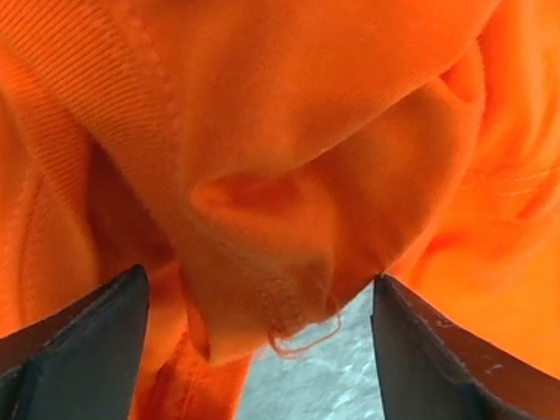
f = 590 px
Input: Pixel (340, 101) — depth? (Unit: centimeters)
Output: 9.9
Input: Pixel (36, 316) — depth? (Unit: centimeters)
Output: 13.8
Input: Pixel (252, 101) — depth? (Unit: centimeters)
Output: 9.8
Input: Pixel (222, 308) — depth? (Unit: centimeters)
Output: 13.1
